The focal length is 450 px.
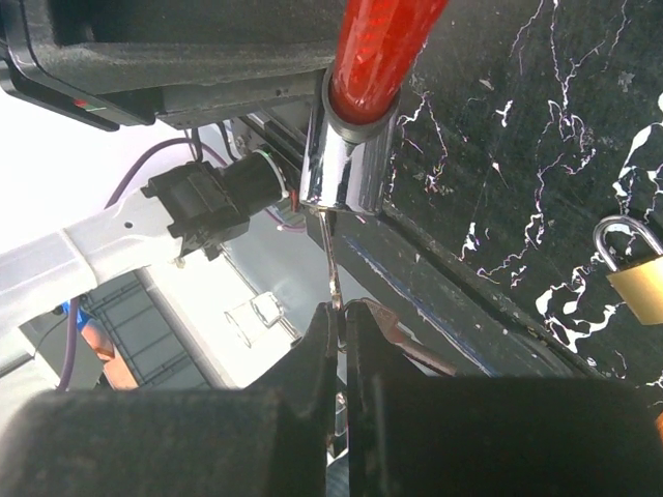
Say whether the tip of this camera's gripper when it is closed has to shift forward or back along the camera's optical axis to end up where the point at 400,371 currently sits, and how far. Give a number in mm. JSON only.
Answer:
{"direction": "back", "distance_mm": 65}

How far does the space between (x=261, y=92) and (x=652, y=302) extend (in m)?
0.203

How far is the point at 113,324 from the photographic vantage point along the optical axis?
8.450ft

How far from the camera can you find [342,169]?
0.119 metres

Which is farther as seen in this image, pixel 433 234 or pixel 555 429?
pixel 433 234

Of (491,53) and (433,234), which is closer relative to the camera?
(491,53)

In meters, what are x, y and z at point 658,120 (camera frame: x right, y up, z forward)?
(0.134, 0.052, 0.177)

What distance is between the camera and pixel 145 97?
0.463 feet

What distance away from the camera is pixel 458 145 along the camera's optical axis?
0.908 ft

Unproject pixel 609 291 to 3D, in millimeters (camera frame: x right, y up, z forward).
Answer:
(154, -24, 240)

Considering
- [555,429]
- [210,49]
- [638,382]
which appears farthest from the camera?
[638,382]

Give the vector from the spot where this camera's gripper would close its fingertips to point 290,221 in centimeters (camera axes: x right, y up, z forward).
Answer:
(-5.2, 5.5, 44.1)

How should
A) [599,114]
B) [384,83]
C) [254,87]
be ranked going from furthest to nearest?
[599,114], [254,87], [384,83]

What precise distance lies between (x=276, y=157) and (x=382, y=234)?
16.0 cm

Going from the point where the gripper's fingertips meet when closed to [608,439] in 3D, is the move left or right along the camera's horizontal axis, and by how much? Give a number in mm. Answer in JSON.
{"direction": "right", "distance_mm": 20}

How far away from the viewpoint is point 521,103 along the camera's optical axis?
8.83 inches

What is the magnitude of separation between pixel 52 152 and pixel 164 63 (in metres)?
0.686

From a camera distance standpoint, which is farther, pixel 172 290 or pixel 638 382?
pixel 172 290

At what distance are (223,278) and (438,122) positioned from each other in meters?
1.031

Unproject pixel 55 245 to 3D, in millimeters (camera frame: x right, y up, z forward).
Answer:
(-233, 2, 388)

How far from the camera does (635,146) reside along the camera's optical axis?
0.189 m

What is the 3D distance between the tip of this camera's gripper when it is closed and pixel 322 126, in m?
0.060

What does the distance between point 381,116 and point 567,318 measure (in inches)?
9.58

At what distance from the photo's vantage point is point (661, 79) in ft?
0.552

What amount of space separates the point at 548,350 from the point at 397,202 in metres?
0.160

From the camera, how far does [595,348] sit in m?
0.271

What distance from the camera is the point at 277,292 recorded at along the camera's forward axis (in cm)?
87.5
